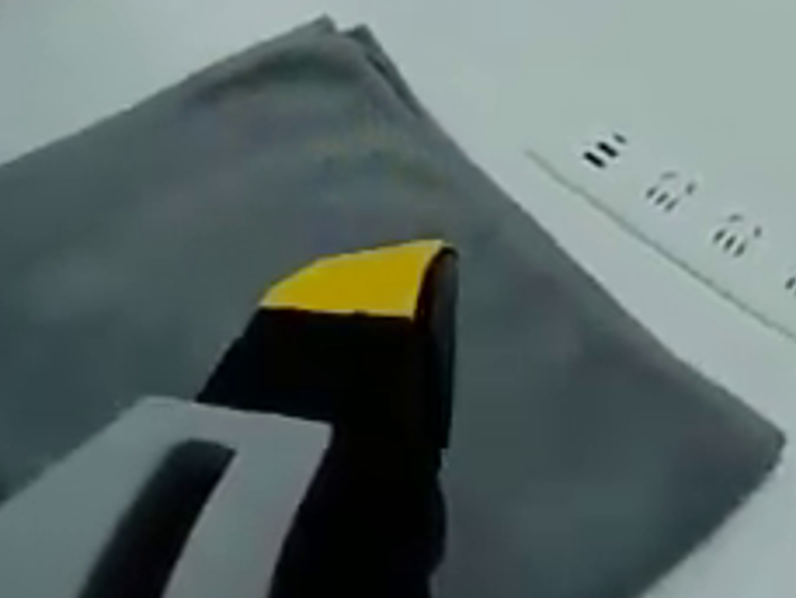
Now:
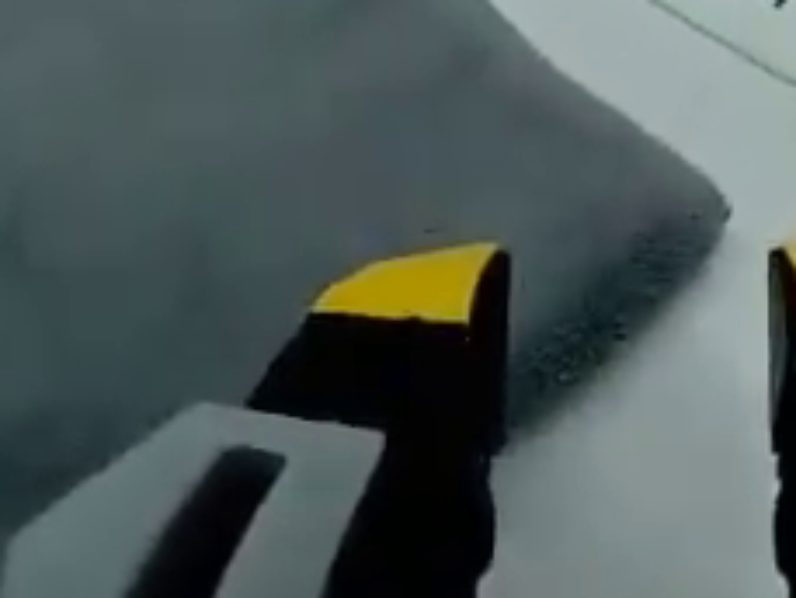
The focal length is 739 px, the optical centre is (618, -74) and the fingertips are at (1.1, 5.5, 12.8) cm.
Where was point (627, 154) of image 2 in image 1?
[704, 404]
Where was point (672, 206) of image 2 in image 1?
[746, 444]
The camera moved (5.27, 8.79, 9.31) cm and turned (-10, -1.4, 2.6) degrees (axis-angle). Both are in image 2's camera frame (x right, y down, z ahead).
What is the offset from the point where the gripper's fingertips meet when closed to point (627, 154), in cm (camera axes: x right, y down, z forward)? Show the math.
In image 1: (704, 404)
Lens distortion: too large to triangulate
Depth ≈ 17.6 cm
Right of the camera ≈ 0.2 cm
Down from the camera ≈ 5.6 cm
From the fingertips = (right, down, depth) − fingertips = (0.2, 5.6, 17.6) − (1.1, 5.5, 12.8) = (-0.9, 0.1, 4.8) cm
Between the fingers? no
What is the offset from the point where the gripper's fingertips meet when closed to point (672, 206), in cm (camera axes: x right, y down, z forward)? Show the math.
In image 1: (746, 444)
Lens distortion: too large to triangulate
Depth ≈ 16.7 cm
Right of the camera ≈ 1.3 cm
Down from the camera ≈ 6.7 cm
From the fingertips = (right, down, depth) − fingertips = (1.3, 6.7, 16.7) − (1.1, 5.5, 12.8) = (0.2, 1.2, 3.9) cm
Between the fingers? no
